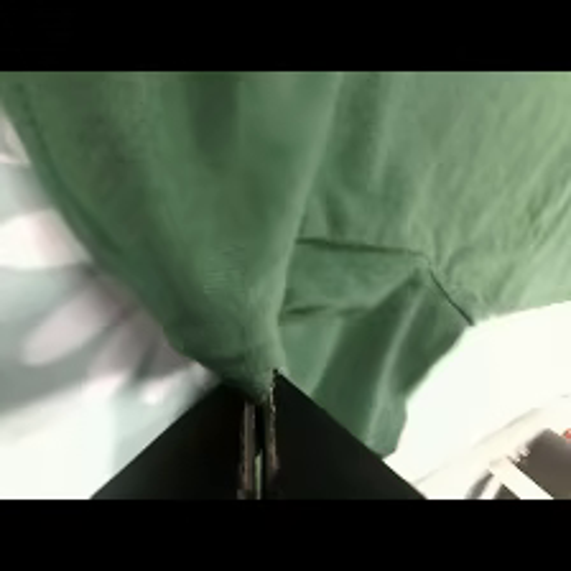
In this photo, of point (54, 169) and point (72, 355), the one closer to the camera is point (54, 169).
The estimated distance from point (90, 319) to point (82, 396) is 2.2 cm.
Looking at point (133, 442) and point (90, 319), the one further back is point (133, 442).
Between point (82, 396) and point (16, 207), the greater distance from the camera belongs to point (82, 396).
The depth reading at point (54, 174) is 11.8 cm.
